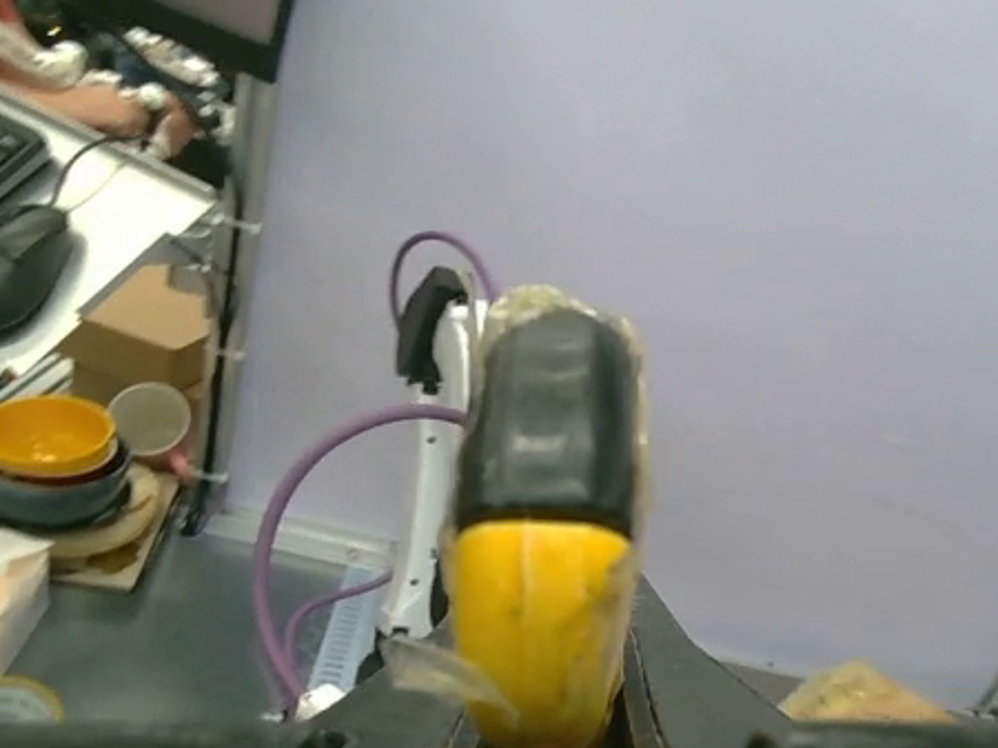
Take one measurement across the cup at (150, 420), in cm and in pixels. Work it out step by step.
True size ≈ 9.0 cm
Opposite edges: (148, 382), (154, 466)
Apparent size = √((154 - 148)² + (466 - 382)²) = 84 px
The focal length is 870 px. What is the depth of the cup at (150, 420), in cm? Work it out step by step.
Distance from the camera = focal length × true size / apparent size = 870 × 9.0 / 84 = 93.2 cm
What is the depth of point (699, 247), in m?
0.840
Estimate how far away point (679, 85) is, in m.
0.759
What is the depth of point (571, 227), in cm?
82.2
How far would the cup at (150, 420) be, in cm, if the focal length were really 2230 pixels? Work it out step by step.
Distance from the camera = focal length × true size / apparent size = 2230 × 9.0 / 84 = 238.9 cm
